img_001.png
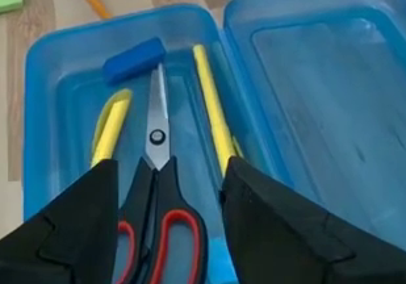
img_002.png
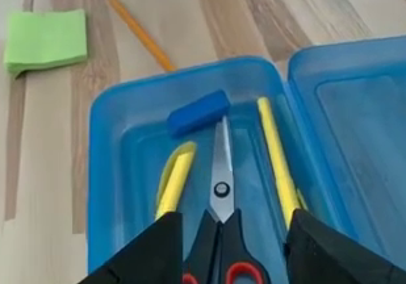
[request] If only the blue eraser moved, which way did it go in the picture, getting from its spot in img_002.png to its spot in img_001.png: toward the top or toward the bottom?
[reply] toward the top
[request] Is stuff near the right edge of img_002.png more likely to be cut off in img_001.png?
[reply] no
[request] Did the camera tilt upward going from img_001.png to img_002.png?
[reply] yes
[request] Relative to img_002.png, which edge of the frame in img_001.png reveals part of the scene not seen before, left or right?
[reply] right
